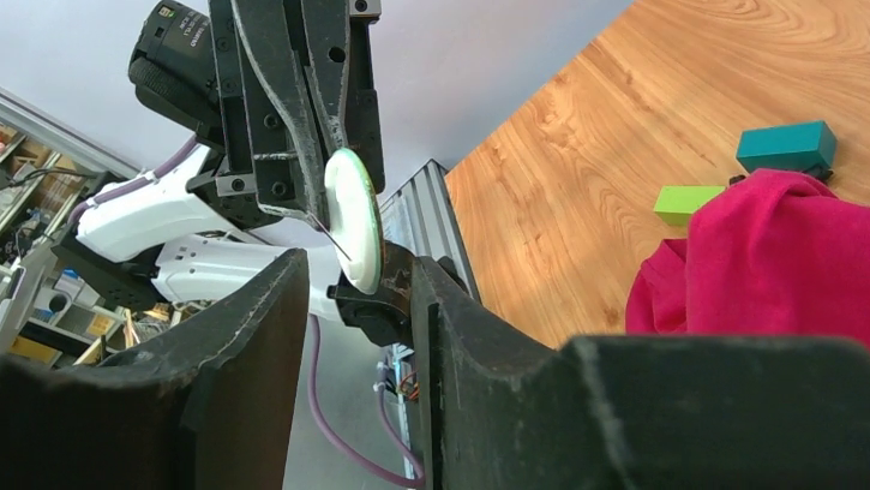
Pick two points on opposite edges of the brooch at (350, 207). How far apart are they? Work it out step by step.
Actual span: about 4.2 cm
Opposite edges: (343, 148), (362, 292)
Span in pixels = sqrt((362 - 343)^2 + (292 - 148)^2) = 145 px
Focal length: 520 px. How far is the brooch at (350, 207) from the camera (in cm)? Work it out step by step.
Depth = focal length * actual span / span in pixels = 520 * 4.2 / 145 = 15.1 cm
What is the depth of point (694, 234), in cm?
24.0
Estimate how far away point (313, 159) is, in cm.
17.4
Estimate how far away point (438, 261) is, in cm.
62.3
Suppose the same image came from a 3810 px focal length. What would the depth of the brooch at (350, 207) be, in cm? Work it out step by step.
Depth = focal length * actual span / span in pixels = 3810 * 4.2 / 145 = 110.4 cm
